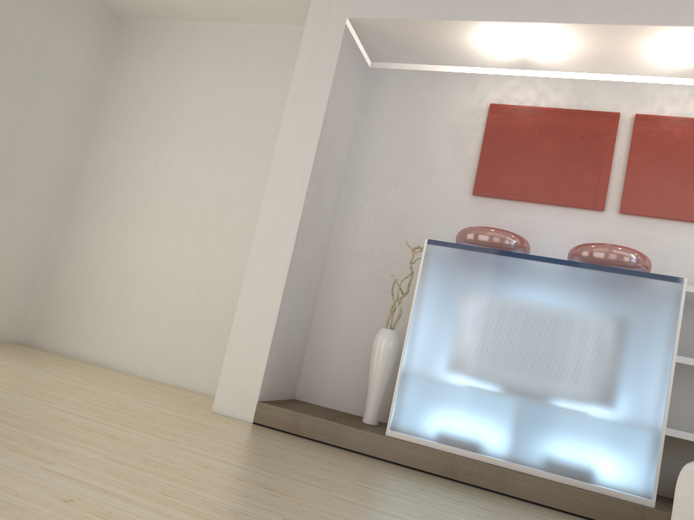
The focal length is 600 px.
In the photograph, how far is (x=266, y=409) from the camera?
14.3ft

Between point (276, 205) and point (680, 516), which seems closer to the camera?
point (680, 516)

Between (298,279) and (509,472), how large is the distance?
2.07 m

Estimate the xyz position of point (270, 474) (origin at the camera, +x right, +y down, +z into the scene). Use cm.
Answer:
(-38, 108, 302)

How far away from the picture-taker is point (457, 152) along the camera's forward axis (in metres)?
5.04

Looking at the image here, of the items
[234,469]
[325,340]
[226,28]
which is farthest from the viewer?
[226,28]

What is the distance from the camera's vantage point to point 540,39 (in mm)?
4514

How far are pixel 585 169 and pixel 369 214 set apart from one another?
5.78 feet

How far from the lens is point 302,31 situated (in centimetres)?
577

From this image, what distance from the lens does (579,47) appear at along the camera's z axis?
450 centimetres

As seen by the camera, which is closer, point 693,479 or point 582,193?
point 693,479

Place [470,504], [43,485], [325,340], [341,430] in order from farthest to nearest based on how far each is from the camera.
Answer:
[325,340]
[341,430]
[470,504]
[43,485]

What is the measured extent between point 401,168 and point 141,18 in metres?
3.42

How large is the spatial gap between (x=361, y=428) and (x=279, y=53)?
3.63 m

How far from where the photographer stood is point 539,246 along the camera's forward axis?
469 centimetres

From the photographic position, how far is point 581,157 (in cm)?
469

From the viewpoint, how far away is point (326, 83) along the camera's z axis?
4.74m

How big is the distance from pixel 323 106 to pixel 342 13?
80 cm

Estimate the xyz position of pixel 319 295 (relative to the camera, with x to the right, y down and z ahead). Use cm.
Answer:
(-24, 31, 517)

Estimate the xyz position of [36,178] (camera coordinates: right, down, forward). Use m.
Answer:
(-3.05, -0.80, 5.90)

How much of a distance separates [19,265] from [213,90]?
2.56m

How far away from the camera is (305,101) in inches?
188

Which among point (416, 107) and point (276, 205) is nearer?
point (276, 205)
